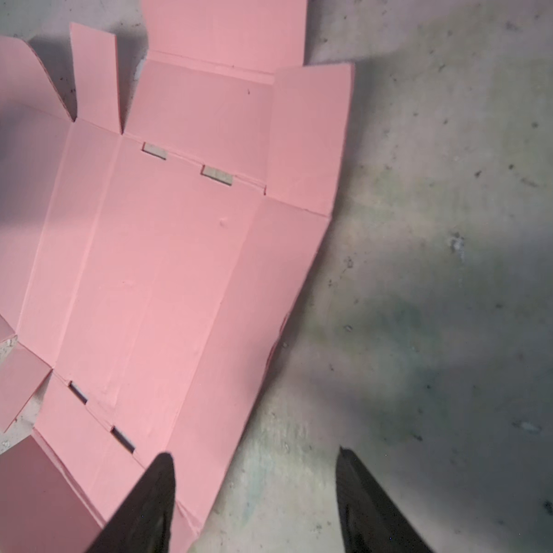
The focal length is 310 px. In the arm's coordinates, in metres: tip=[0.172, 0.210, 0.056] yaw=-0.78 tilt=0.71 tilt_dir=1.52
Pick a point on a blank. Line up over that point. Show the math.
Blank: pixel (145, 263)
Spot straight below the gripper: (299, 419)
Offset right in the image ≈ -0.086 m
Offset up in the image ≈ 0.067 m
Image right, in the arm's axes = (cos(yaw), sin(yaw)) = (cos(-0.78), sin(-0.78)) = (0.711, -0.703)
Image up, in the arm's axes = (-sin(yaw), cos(yaw)) = (0.703, 0.711)
Move = offset right × image right + offset up × image up = -0.086 × (0.711, -0.703) + 0.067 × (0.703, 0.711) = (-0.014, 0.108) m
Goal = tip + move = (0.172, 0.210) + (-0.014, 0.108) = (0.158, 0.318) m
Distance to move = √((-0.014)² + 0.108²) = 0.109 m
Lined up already (within 0.02 m)? 0.109 ≥ 0.02, so no
